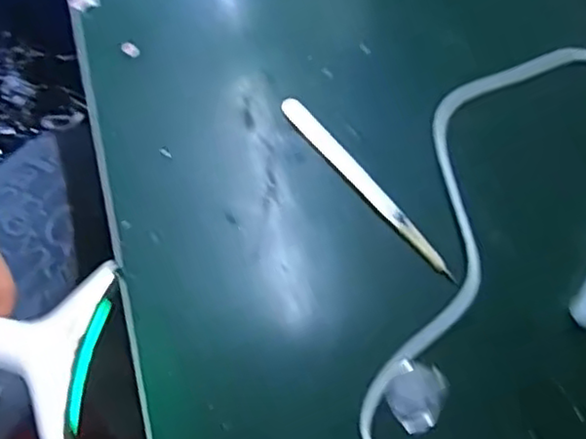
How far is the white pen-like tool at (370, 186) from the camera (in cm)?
36.1
